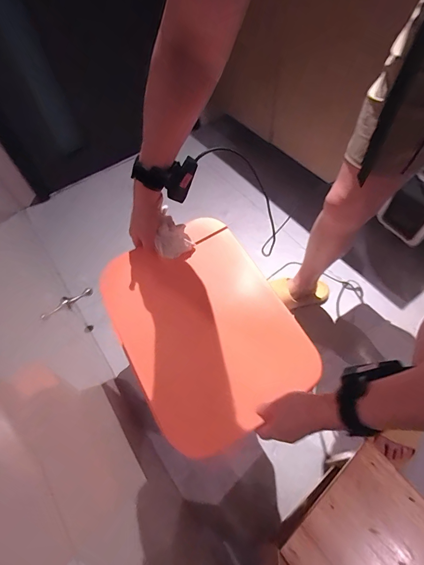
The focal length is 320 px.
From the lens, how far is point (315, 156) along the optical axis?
1.21 meters

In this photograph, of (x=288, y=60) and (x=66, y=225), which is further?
(x=66, y=225)

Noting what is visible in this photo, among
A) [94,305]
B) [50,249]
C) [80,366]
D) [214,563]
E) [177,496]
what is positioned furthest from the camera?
[50,249]

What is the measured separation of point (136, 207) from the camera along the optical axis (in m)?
0.52

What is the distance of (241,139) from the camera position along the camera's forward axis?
1.13 metres

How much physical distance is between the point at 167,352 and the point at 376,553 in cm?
44.7

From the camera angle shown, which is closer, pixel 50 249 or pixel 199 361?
pixel 199 361

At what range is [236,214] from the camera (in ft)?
3.91

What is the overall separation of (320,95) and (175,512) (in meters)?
1.31

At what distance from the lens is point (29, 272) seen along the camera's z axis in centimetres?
125.2

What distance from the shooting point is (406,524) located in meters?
0.51

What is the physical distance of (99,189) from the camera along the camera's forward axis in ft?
4.61

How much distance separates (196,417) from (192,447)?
0.127 feet

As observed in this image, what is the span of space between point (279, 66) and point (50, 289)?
117.1cm

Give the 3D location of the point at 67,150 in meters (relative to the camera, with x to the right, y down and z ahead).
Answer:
(-0.624, -0.572, 1.396)

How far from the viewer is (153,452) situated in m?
0.80

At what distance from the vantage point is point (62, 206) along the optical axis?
1326 mm

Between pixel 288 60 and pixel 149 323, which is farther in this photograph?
pixel 288 60

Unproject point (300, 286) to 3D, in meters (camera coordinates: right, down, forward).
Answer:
(0.260, 0.010, 0.945)

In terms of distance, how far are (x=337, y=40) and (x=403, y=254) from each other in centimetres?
72.3

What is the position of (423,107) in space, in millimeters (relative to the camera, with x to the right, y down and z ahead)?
(283, -235, 432)

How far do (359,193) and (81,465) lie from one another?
789mm

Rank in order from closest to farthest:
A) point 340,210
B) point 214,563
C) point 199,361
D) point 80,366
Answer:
point 199,361
point 340,210
point 214,563
point 80,366
